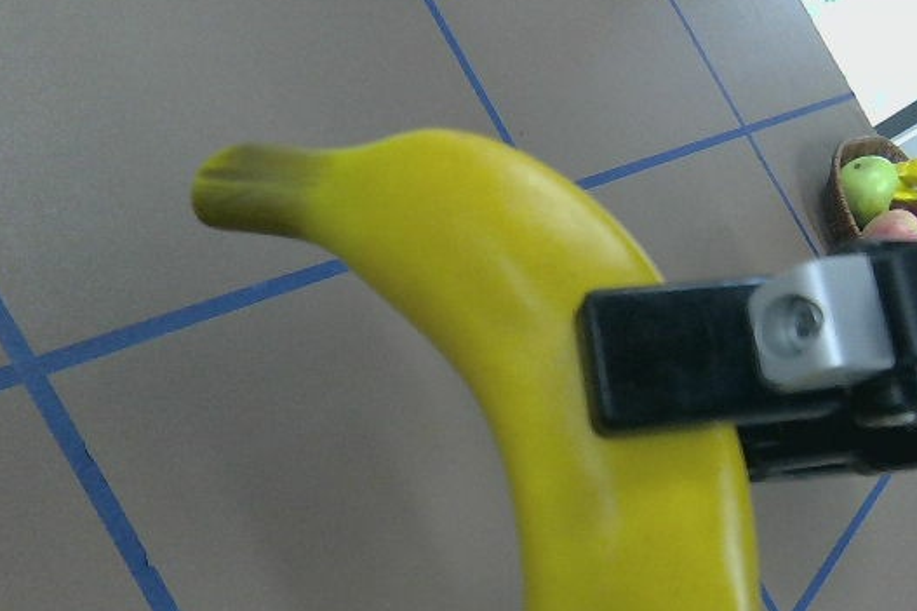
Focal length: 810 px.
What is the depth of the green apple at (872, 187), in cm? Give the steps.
True size ~ 7.0 cm
Opposite edges: (858, 159), (884, 210)
Size in the image = sqrt((884 - 858)**2 + (210 - 159)**2) = 57 px
Depth = focal length * true size / size in the image = 810 * 7.0 / 57 = 99.5 cm
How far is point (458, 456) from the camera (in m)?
0.501
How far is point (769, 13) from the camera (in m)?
1.110
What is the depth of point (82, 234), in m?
0.402
